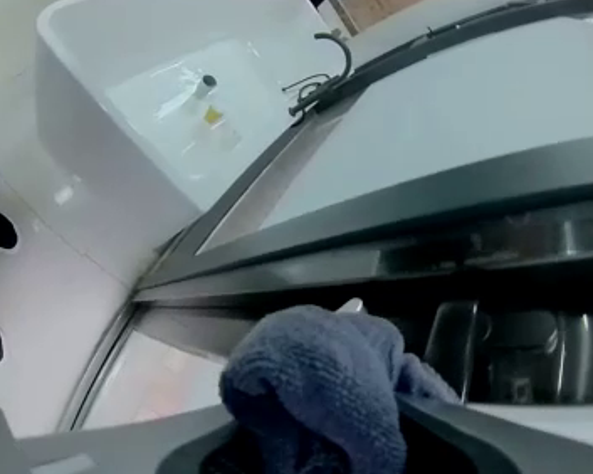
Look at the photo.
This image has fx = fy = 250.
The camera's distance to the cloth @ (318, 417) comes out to 7 centimetres.
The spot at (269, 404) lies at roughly 7 centimetres from the camera.
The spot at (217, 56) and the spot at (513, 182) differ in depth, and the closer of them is the spot at (513, 182).
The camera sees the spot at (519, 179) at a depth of 14 centimetres.
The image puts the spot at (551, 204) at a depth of 12 centimetres.
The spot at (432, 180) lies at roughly 21 centimetres from the camera.
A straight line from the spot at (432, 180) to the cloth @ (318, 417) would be 21 centimetres long.
